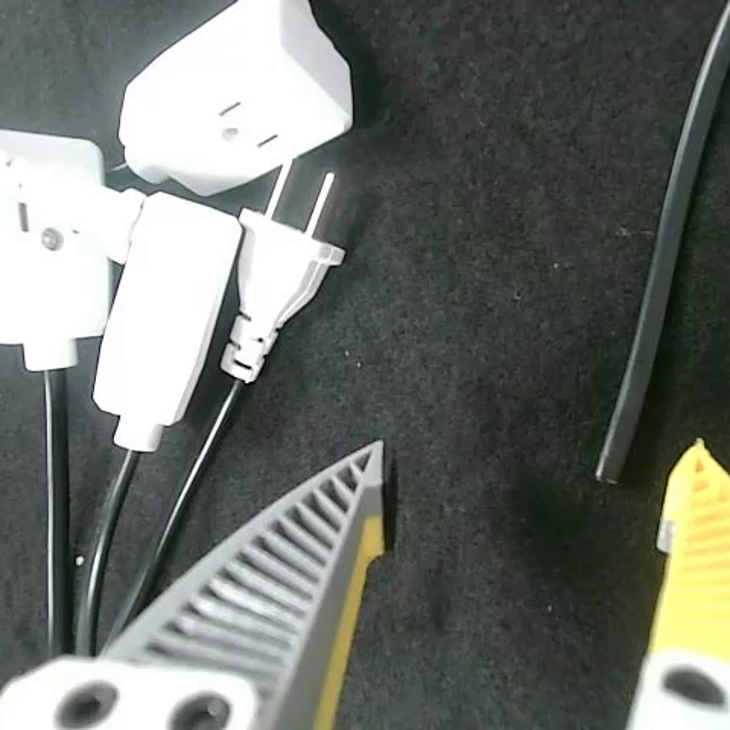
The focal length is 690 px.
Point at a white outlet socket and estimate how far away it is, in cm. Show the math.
Position in the image: (239, 95)
Opposite edges: (125, 151), (332, 45)
Apparent span = √((332 − 125)² + (151 − 45)²) = 233 px
Actual span ≈ 5.6 cm
Depth = focal length × actual span ÷ apparent span = 690 × 5.6 ÷ 233 = 16.6 cm
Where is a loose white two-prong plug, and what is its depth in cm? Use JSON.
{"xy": [277, 272], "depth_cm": 16.2}
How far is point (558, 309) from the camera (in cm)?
14.7
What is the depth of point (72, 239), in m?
0.17
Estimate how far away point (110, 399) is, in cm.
16.3
